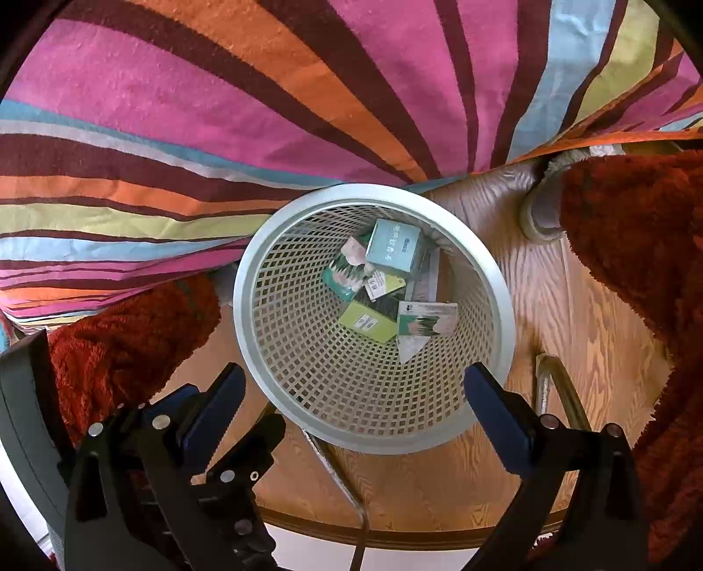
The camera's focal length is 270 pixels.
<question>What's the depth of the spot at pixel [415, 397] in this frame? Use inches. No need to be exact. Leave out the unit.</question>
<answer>11</answer>
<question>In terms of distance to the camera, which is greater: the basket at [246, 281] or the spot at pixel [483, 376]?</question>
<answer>basket at [246, 281]</answer>
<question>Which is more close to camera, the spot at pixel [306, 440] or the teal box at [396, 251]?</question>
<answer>teal box at [396, 251]</answer>
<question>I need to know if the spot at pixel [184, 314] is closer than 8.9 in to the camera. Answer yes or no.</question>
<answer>No</answer>
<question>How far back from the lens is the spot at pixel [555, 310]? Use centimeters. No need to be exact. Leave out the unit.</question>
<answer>35</answer>
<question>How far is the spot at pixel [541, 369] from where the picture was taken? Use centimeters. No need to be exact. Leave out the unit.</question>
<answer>34</answer>
